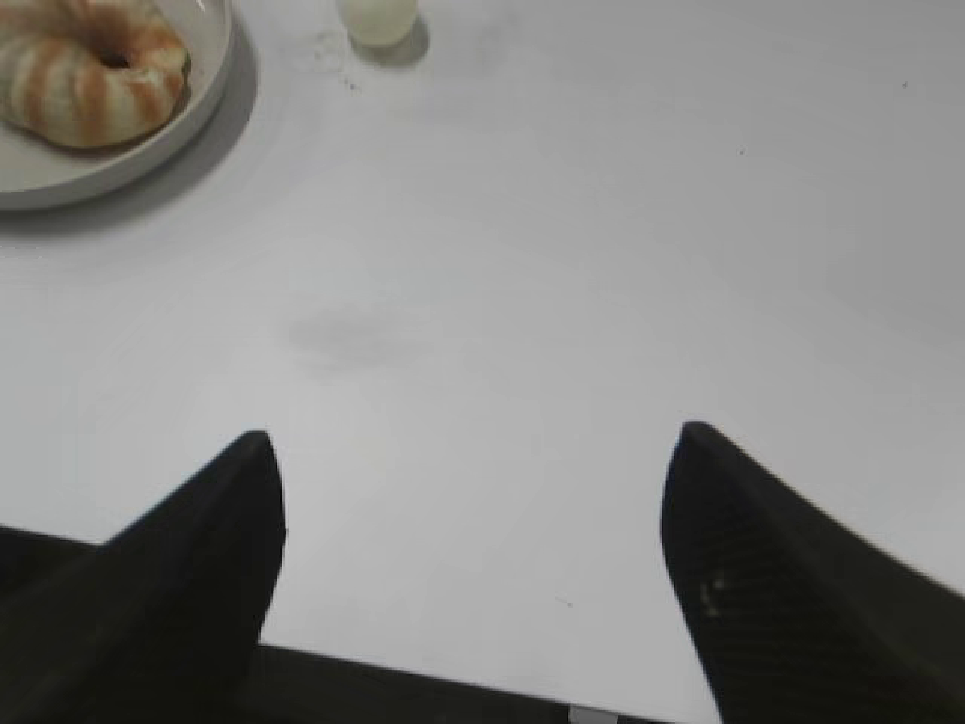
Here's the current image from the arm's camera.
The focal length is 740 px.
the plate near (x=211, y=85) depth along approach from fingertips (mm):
315
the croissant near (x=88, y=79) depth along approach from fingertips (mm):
294
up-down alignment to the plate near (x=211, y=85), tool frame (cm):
3 up
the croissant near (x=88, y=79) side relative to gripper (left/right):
left
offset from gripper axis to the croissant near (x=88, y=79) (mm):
187 to the left, 36 up
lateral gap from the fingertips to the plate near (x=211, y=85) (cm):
13 to the left
